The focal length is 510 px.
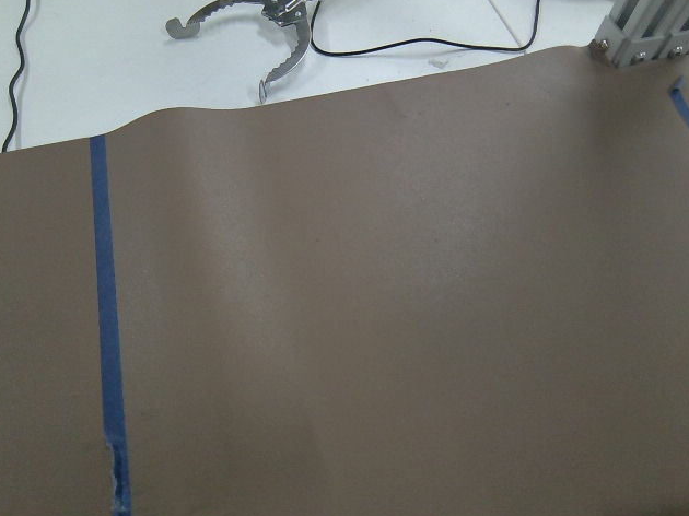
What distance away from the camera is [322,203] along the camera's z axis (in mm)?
315

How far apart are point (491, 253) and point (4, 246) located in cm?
28.4

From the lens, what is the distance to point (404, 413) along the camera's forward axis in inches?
9.97

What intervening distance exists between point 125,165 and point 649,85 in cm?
37.2

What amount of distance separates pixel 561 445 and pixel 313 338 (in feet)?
0.44

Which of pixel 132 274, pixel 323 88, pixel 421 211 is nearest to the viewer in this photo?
pixel 132 274

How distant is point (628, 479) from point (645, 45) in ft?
0.97

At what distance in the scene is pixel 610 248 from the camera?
0.30 metres

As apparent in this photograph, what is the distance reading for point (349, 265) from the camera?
0.29m

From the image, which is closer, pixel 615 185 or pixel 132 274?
pixel 132 274

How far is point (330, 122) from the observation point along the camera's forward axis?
1.141 ft

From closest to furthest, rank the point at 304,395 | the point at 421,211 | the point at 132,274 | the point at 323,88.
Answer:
the point at 304,395 → the point at 132,274 → the point at 421,211 → the point at 323,88

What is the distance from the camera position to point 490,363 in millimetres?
267

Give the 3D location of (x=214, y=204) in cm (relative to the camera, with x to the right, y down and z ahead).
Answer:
(-7.9, -3.3, 31.2)

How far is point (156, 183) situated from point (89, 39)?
324 mm

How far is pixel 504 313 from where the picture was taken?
0.924 feet

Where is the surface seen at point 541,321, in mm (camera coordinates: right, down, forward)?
(108, 35, 279)

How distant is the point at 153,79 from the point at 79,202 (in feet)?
0.82

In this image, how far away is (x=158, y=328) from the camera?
272 mm

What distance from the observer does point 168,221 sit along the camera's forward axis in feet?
1.00

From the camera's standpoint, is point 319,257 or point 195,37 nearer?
point 319,257

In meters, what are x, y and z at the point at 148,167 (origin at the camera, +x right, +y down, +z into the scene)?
(-0.125, -0.058, 0.325)
